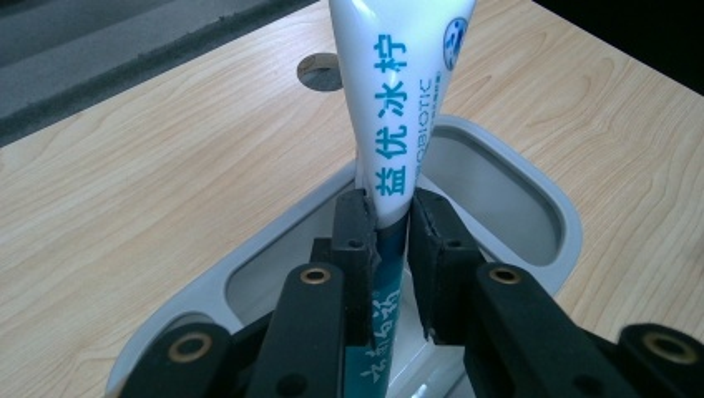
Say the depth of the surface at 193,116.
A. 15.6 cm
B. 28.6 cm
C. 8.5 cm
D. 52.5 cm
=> B
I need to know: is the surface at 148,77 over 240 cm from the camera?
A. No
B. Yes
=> A
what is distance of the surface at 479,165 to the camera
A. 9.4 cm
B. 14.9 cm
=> B
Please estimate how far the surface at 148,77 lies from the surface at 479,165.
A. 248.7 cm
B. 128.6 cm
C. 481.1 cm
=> B
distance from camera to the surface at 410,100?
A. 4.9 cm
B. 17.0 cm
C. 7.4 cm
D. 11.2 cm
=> C
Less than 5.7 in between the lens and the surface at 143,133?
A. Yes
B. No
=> B
